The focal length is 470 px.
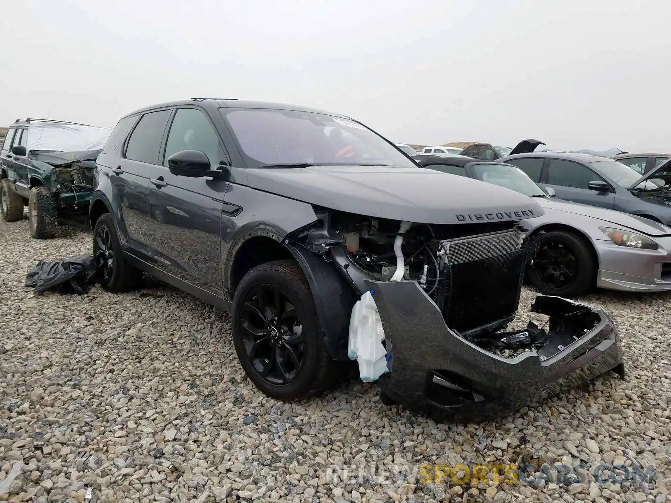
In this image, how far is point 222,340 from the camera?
3.58 meters

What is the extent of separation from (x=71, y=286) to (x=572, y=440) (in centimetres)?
445

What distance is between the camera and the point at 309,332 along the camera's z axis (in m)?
2.43

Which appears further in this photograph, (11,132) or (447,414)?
(11,132)

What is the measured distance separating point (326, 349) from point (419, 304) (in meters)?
0.55

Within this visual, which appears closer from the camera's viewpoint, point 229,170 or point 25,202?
point 229,170

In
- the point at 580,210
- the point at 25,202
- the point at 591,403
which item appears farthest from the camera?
the point at 25,202

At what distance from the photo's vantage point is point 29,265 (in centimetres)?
566

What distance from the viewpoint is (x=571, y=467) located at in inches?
87.7

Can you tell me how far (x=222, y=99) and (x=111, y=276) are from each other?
220cm

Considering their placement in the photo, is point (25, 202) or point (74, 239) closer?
point (74, 239)

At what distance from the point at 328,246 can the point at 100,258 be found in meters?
3.32

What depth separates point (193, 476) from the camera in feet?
7.13

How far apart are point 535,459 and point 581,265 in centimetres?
282

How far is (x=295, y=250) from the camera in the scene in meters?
2.48

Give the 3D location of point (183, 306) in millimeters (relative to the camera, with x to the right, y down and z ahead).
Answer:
(-1385, 497, 4312)

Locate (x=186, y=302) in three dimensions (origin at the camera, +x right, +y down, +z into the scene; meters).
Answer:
(-1.39, 0.47, 4.42)

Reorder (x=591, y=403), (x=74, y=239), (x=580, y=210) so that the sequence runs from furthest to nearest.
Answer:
1. (x=74, y=239)
2. (x=580, y=210)
3. (x=591, y=403)

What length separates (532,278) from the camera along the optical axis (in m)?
4.91

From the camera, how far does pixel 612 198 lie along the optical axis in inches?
239

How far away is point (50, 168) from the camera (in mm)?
7211

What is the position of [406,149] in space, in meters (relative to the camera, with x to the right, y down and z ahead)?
(1.06, -1.52, 7.11)

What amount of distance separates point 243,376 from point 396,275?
1.35 meters
